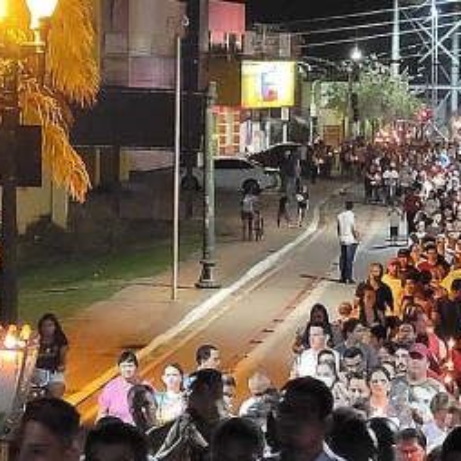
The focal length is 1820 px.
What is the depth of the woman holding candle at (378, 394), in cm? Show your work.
Opposite edges: (379, 366), (379, 417)
Physical span ≈ 35.9 cm
Span in the image = 417 − 366 = 51 px
Distance from the camera = focal length × physical span ÷ span in the image = 1820 × 35.9 ÷ 51 = 1281.1 cm
